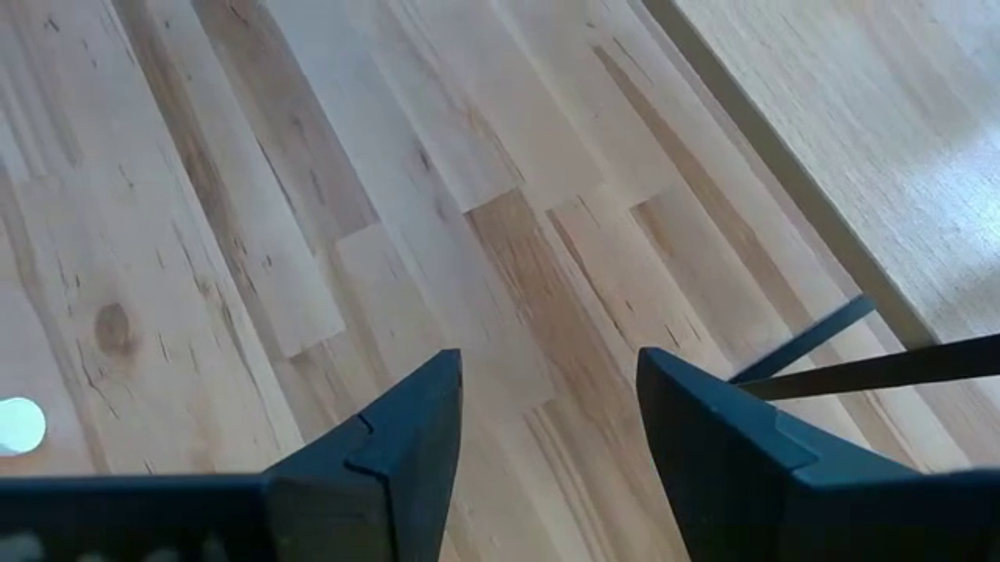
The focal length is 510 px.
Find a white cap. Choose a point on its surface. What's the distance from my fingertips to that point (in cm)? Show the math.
Where the fingertips would meet: pixel (561, 370), depth ≈ 10.9 cm
White cap: pixel (22, 419), depth ≈ 24.7 cm
Ahead = object depth − fingertip depth = 24.7 − 10.9 = 13.8 cm
Right of the fingertips ≈ -25.2 cm
Down from the fingertips ≈ 4.8 cm
Total distance = √(ahead² + right² + down²) = √(13.8² + (-25.2)² + 4.8²) = 29.1 cm
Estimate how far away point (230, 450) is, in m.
0.25
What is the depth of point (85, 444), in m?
0.25
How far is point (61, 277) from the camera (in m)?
0.27
